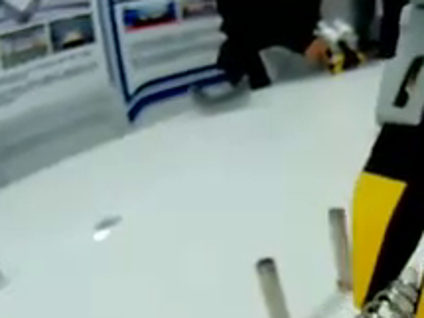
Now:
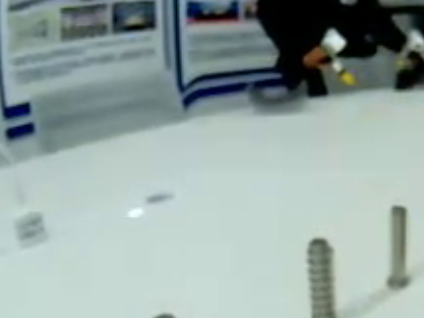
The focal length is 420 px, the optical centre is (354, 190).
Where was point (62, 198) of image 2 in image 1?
[14, 238]
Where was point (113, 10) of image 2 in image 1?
[51, 30]
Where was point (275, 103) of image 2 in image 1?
[217, 102]
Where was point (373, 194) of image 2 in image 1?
[320, 190]
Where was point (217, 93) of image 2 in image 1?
[162, 98]
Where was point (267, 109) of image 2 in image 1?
[209, 110]
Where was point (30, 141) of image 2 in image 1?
out of view
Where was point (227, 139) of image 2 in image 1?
[173, 148]
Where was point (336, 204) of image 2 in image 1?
[282, 206]
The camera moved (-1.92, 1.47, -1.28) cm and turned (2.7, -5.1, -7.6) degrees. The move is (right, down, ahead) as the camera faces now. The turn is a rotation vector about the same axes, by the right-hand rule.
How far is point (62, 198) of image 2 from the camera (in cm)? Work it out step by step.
Same point in image 1: (14, 238)
Lens distortion: too large to triangulate
Depth ≈ 48.9 cm
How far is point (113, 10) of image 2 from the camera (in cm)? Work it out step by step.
Same point in image 1: (51, 30)
Lens distortion: too large to triangulate
Depth ≈ 173.1 cm
